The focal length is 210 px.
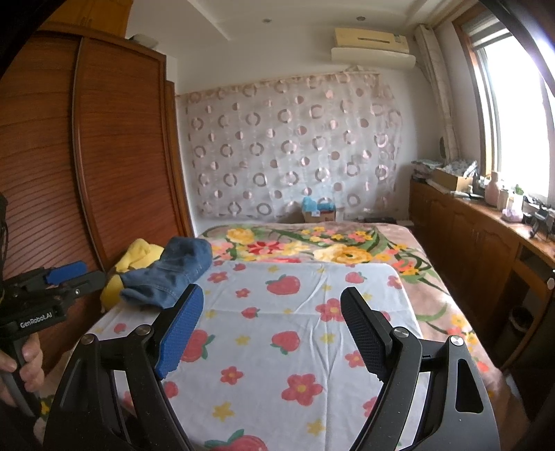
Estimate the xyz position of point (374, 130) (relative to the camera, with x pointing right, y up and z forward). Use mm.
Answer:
(1003, 967, 1752)

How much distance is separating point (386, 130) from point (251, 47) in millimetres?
1670

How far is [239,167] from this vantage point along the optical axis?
215.5 cm

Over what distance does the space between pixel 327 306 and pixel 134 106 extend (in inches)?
52.20

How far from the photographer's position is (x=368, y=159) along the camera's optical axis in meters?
1.867

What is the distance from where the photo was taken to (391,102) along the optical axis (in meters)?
1.614

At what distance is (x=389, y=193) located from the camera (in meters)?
1.931

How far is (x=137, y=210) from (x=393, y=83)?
8.137 feet

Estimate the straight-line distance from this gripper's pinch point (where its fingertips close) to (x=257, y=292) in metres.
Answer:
0.352

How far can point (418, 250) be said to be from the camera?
102.0 centimetres

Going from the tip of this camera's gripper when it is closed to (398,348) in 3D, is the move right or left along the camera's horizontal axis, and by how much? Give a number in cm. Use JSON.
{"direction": "right", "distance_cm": 5.0}

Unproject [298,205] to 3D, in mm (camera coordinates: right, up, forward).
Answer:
(285, 251, 2202)

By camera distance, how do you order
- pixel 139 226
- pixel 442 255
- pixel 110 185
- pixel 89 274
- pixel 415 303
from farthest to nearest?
pixel 442 255
pixel 139 226
pixel 110 185
pixel 415 303
pixel 89 274

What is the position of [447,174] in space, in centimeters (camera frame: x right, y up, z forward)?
(141.8, 44.2, 124.0)

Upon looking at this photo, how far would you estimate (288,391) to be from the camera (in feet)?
0.767

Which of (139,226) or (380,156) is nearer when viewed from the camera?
(139,226)

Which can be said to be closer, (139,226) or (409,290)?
(409,290)

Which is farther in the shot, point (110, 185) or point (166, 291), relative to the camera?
point (110, 185)

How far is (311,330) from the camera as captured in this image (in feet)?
1.126

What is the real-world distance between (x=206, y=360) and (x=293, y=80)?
224.3 cm

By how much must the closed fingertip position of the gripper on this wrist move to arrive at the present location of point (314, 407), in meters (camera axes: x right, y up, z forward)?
(0.055, -0.197, 0.074)

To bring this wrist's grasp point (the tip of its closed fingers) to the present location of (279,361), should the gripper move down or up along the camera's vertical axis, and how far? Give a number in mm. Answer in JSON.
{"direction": "down", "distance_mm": 169}

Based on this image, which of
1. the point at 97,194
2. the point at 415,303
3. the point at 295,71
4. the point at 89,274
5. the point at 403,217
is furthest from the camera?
the point at 403,217

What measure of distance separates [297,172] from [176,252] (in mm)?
1728

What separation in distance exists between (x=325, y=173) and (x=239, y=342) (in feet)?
6.444

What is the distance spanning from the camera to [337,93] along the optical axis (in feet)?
5.585

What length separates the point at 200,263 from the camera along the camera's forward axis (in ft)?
1.755
